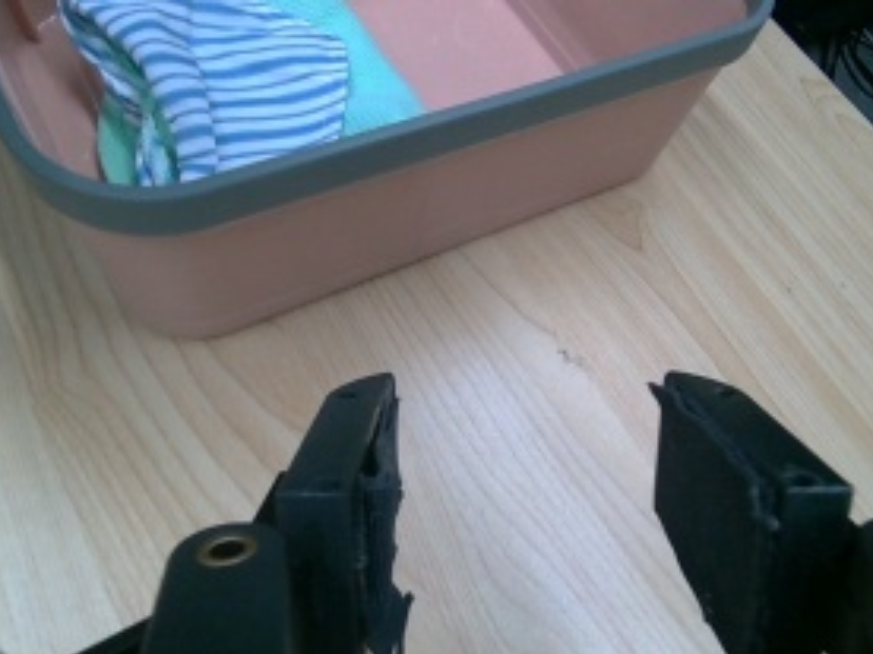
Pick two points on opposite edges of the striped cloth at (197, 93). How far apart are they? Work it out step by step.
Actual size ≈ 9.0 cm
Endpoints: (105, 93), (346, 93)
Size in pixels = 346 - 105 = 241 px
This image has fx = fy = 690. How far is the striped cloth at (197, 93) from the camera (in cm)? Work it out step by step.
Distance from the camera = focal length * actual size / size in pixels = 690 * 9.0 / 241 = 25.8 cm
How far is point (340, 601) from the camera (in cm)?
7.3
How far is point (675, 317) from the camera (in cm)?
29.5
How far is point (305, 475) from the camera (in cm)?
7.5
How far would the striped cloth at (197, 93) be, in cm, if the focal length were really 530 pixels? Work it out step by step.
Distance from the camera = focal length * actual size / size in pixels = 530 * 9.0 / 241 = 19.8 cm
